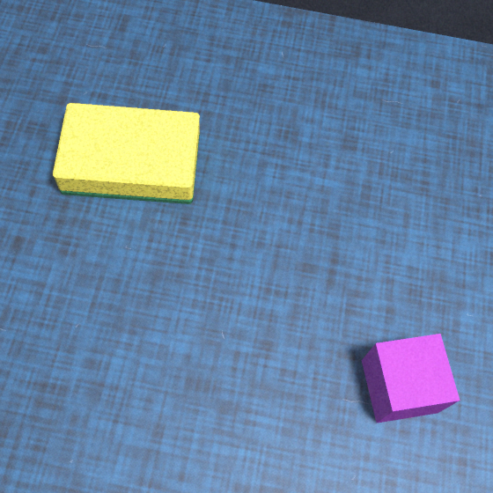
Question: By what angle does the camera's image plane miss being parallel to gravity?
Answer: roughly 66°

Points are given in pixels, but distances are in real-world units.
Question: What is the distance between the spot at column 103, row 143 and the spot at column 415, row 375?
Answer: roughly 28 centimeters

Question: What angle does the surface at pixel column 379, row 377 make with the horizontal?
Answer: roughly 89°

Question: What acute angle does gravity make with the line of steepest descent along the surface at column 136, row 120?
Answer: roughly 90°

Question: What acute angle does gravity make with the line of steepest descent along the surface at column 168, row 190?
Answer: roughly 1°

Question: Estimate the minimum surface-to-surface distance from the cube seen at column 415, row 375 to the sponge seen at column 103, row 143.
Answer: roughly 17 centimeters

